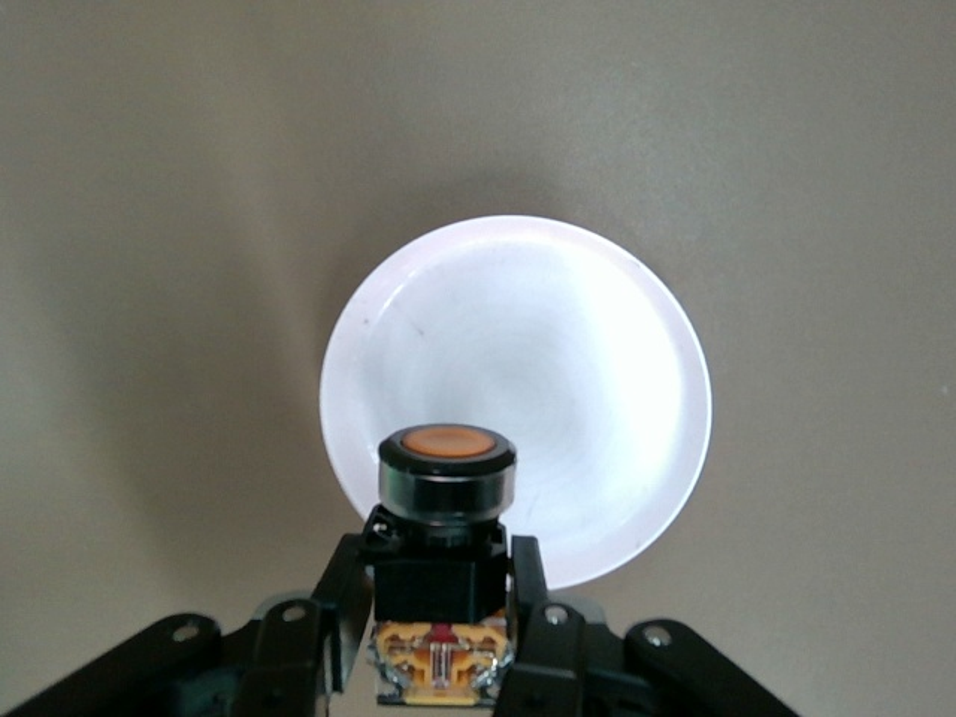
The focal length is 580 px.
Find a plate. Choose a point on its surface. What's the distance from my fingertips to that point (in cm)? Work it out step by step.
Where the fingertips would meet: at (443, 571), depth: about 16.4 cm
Plate: at (519, 327), depth: about 27.5 cm
Forward = object depth - fingertip depth = 27.5 - 16.4 = 11.1 cm
Right of the fingertips: about 2.8 cm
Down from the fingertips: about -7.5 cm
Straight-line distance = sqrt(forward^2 + right^2 + down^2) = sqrt(11.1^2 + 2.8^2 + (-7.5)^2) = 13.7 cm
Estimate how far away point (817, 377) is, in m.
0.268
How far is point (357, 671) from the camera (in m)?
0.332
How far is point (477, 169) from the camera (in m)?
0.269
